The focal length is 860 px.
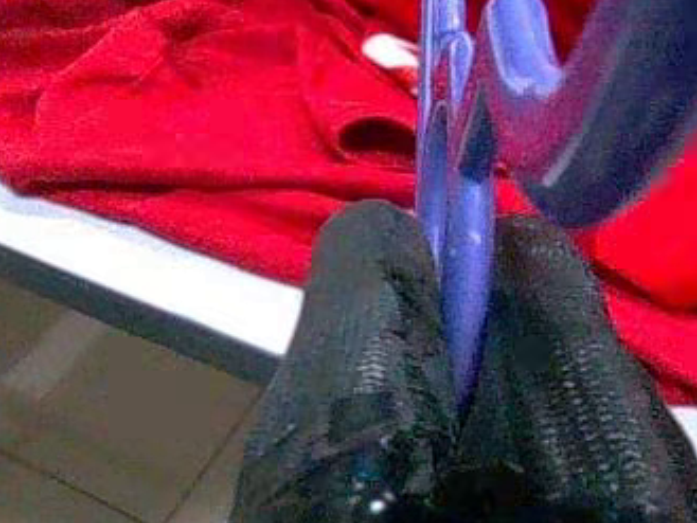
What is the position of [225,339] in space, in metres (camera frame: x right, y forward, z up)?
(-0.030, 0.210, -0.019)

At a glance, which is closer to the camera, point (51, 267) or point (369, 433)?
point (369, 433)

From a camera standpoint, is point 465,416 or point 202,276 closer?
point 465,416

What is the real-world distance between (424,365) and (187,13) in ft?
0.871

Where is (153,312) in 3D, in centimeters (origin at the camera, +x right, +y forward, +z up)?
(-4.9, 21.6, -1.3)

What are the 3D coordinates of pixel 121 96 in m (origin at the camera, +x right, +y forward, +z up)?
(-0.073, 0.272, 0.053)

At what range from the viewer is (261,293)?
0.716 feet

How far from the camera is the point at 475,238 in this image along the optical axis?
7.6 centimetres

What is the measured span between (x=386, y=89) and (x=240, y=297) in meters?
0.096

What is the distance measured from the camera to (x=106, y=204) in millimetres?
236

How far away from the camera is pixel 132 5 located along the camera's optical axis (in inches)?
12.75

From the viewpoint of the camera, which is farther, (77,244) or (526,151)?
(77,244)

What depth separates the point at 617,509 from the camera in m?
0.055

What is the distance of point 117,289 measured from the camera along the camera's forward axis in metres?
0.218

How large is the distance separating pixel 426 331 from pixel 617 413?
0.050 feet

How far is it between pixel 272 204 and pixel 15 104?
10.1 centimetres

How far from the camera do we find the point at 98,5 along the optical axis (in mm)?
314

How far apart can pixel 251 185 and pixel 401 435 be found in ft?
0.616

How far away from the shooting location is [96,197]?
9.40 inches

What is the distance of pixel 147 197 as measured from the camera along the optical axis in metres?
0.238

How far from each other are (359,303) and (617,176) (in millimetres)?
24
